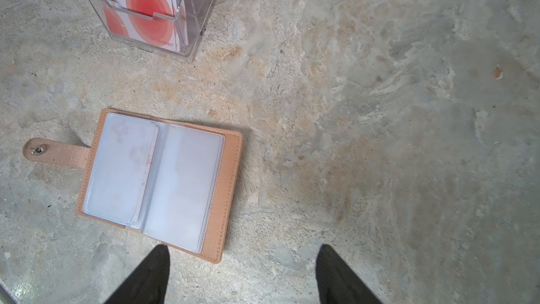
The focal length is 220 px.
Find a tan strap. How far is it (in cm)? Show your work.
Location: (46, 151)
Edge pixels: (23, 147), (87, 157)
Span in pixels = √((87 − 23)² + (157 − 147)²) = 65 px
Actual span ≈ 7.1 cm
Depth = focal length × actual span ÷ span in pixels = 220 × 7.1 ÷ 65 = 24.0 cm
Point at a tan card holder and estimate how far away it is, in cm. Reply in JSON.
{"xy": [161, 167], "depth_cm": 21.6}
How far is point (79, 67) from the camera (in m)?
0.266
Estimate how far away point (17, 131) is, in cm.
26.7
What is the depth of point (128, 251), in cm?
21.9
